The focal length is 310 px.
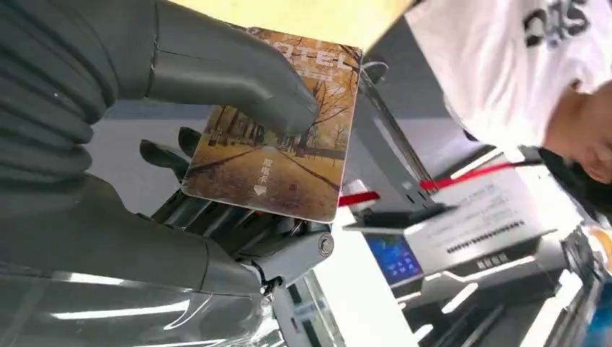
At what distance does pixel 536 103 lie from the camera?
1.810ft

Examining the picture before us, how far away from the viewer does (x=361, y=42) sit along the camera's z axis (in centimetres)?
48.9

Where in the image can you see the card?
(278, 149)

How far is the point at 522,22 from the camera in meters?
0.541

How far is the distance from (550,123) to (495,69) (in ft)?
0.621

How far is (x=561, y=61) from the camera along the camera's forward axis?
0.587 m

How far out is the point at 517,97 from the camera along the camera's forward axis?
1.728ft

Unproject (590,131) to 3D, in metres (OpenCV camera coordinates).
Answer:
(0.516, -0.081, 0.561)

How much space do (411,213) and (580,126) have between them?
31.20 inches

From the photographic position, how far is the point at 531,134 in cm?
58.4

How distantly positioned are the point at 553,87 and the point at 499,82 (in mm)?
136

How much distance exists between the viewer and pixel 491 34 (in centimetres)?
52.9

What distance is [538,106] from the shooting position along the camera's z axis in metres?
0.558

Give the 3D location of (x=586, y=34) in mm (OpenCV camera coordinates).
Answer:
(576, -291, 637)
